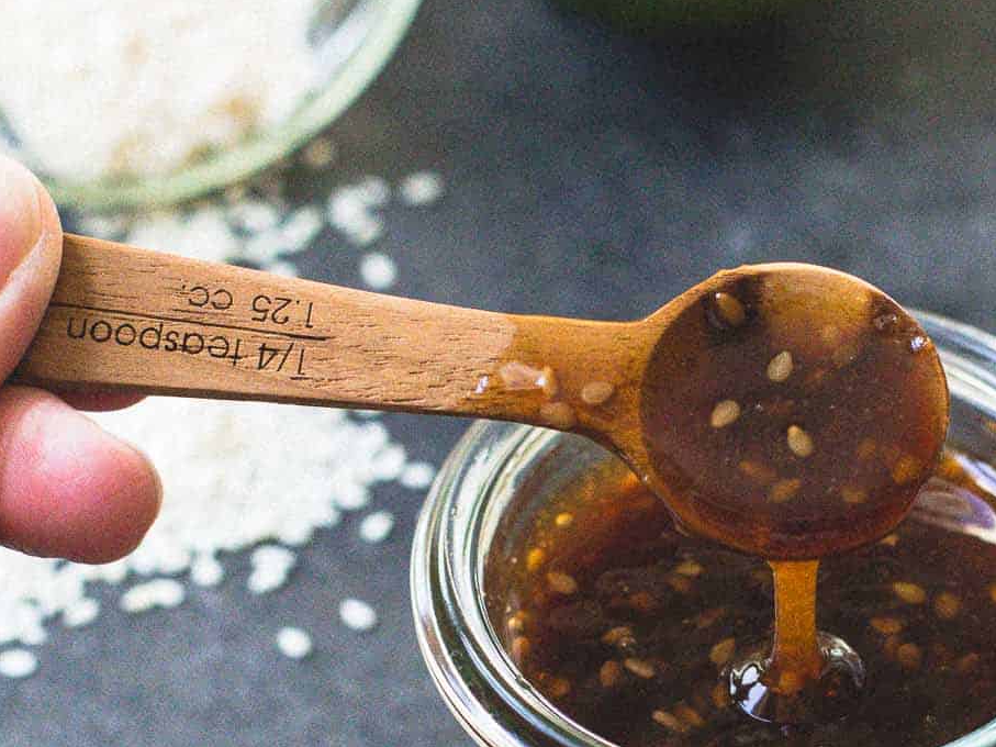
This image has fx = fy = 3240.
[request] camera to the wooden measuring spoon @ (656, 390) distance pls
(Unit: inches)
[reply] Maybe 10.0 inches.
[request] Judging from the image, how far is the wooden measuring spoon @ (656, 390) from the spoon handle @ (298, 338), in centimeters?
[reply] 2.8 centimeters or so.
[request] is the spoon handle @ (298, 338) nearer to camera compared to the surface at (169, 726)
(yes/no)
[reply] Yes
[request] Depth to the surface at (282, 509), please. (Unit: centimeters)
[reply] 32.7 centimeters from the camera.
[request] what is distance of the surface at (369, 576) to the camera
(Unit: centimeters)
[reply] Looks like 32.2 centimeters.
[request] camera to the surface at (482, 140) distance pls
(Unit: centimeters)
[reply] 36.7 centimeters or so.
